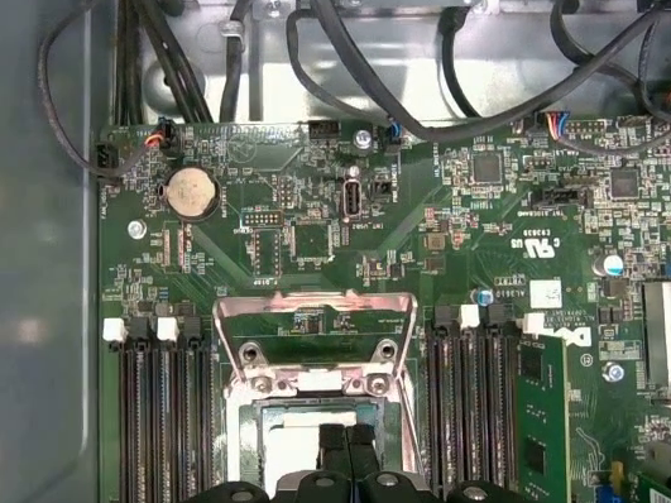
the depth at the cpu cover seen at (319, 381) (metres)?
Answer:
0.198 m, roughly.
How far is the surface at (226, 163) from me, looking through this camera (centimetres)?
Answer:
Approximately 20.8 cm.
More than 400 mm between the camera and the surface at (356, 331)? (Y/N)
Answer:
N
